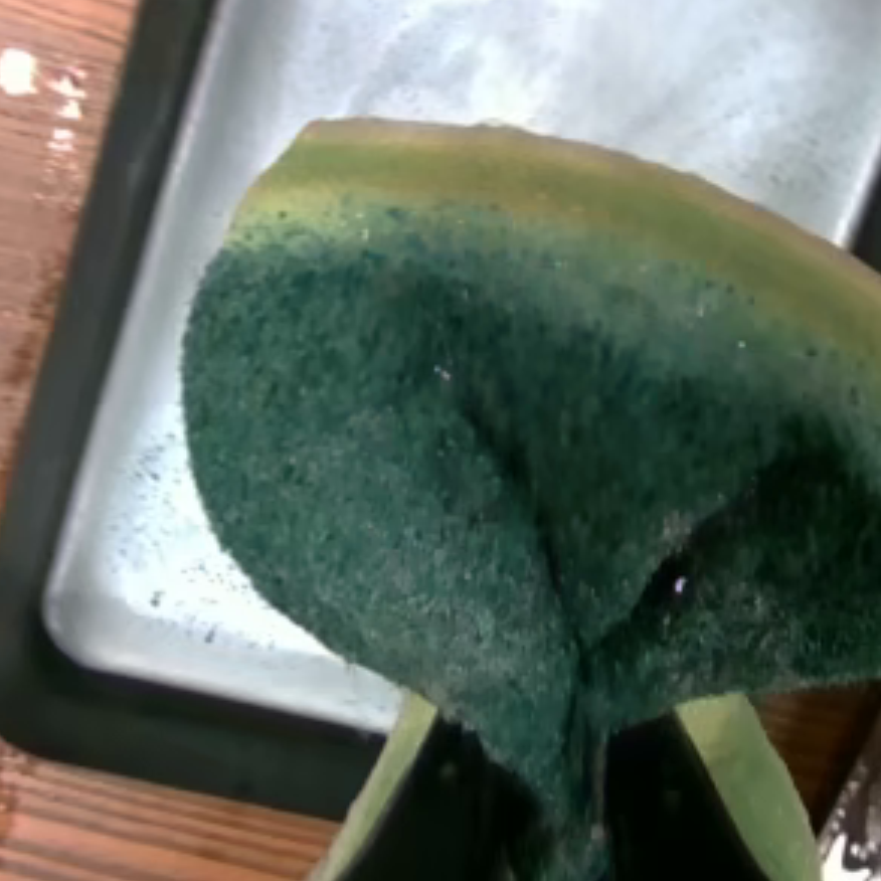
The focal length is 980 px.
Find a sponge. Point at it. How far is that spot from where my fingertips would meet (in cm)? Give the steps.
Where the fingertips would meet: pixel (553, 716), depth ≈ 9.5 cm
Sponge: pixel (626, 472), depth ≈ 7.2 cm
Forward = object depth − fingertip depth = 7.2 − 9.5 = -2.3 cm
Right of the fingertips ≈ 0.6 cm
Down from the fingertips ≈ -2.6 cm
Total distance = √(forward² + right² + down²) = √((-2.3)² + 0.6² + (-2.6)²) = 3.5 cm
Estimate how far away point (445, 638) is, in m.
0.07
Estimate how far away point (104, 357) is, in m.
0.24
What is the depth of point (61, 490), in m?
0.25
